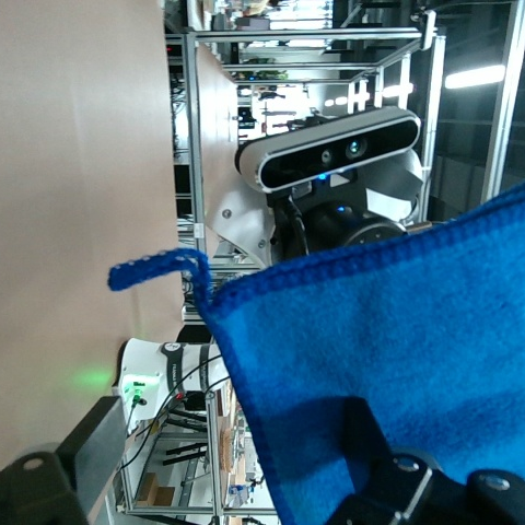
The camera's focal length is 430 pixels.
If the gripper were to line up with the towel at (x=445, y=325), would it shift left or right?
Right.

vertical distance from gripper axis to the towel (gripper frame)?
A correction of 44 mm up.

